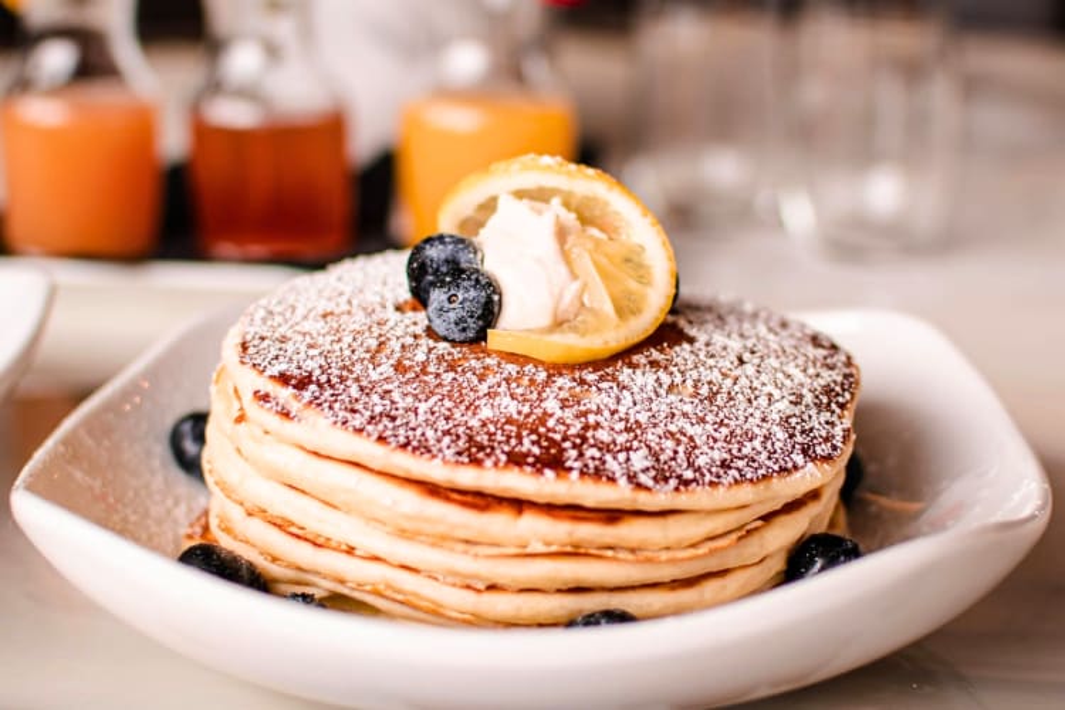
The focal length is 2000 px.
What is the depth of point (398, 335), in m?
0.423
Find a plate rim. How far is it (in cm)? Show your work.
Pixel: (550, 641)
Edge pixels: (39, 548), (1018, 555)
Span in the image = √((1018 - 39)² + (555 - 548)²) = 979 px
Physical span ≈ 16.4 cm
Depth = focal length × physical span / span in the image = 2000 × 16.4 / 979 = 33.5 cm
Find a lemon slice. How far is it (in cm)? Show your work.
Pixel: (591, 254)
Edge pixels: (494, 164), (651, 331)
Span in the image = √((651 - 494)² + (331 - 164)²) = 229 px
Physical span ≈ 4.9 cm
Depth = focal length × physical span / span in the image = 2000 × 4.9 / 229 = 42.8 cm
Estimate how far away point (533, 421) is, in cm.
38.8
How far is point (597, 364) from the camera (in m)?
0.415
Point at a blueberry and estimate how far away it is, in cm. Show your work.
Pixel: (223, 565)
Edge pixels: (185, 550), (264, 581)
Span in the image = √((264 - 185)² + (581 - 550)²) = 85 px
Physical span ≈ 1.7 cm
Depth = focal length × physical span / span in the image = 2000 × 1.7 / 85 = 40.0 cm
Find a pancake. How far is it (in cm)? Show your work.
Pixel: (521, 457)
Edge pixels: (203, 452), (845, 463)
Span in the image = √((845 - 203)² + (463 - 452)²) = 642 px
Physical span ≈ 12.5 cm
Depth = focal length × physical span / span in the image = 2000 × 12.5 / 642 = 38.9 cm
